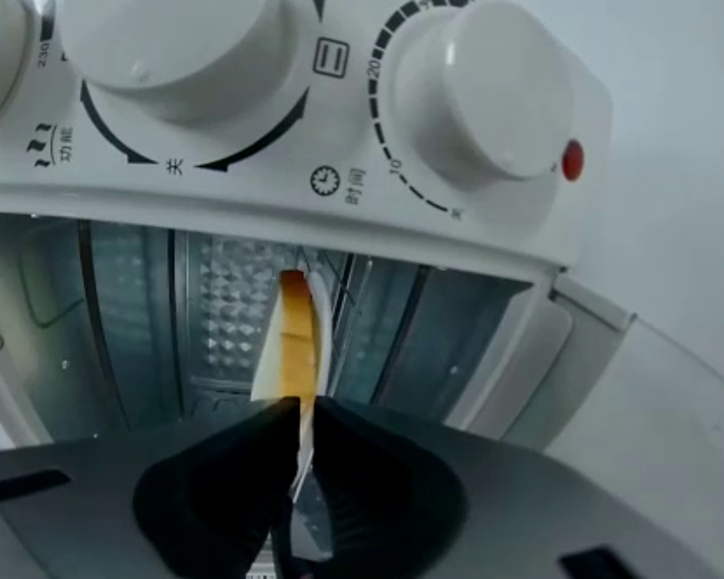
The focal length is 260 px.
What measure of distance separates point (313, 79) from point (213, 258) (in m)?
0.281

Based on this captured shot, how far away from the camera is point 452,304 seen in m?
0.150

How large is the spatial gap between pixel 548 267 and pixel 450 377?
81mm

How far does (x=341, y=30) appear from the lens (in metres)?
0.040

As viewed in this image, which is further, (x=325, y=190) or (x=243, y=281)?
(x=243, y=281)

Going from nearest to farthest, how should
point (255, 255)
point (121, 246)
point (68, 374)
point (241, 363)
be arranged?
point (68, 374) → point (121, 246) → point (255, 255) → point (241, 363)

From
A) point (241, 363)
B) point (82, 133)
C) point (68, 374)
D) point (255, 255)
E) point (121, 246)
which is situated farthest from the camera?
point (241, 363)

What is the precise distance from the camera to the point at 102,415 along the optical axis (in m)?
0.117

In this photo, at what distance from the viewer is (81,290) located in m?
0.093

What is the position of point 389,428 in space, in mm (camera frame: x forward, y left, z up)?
(79, -10, -43)

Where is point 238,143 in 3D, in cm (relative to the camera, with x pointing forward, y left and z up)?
(4.4, 2.4, 2.9)

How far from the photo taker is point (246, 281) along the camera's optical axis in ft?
0.995

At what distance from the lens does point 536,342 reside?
0.112 metres

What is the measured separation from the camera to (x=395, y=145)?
54 mm

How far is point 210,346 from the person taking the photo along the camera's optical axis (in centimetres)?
32.8

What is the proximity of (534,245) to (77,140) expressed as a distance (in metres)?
0.127

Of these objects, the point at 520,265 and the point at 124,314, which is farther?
the point at 124,314

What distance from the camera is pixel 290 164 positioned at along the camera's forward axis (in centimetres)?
4.9

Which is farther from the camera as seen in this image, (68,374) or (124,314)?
(124,314)

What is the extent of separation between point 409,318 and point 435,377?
4.0 centimetres

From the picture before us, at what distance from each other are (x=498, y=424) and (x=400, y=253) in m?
0.117

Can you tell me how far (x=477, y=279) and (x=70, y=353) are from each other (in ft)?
0.728

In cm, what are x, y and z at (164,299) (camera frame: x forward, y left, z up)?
(24.2, 21.7, -1.5)
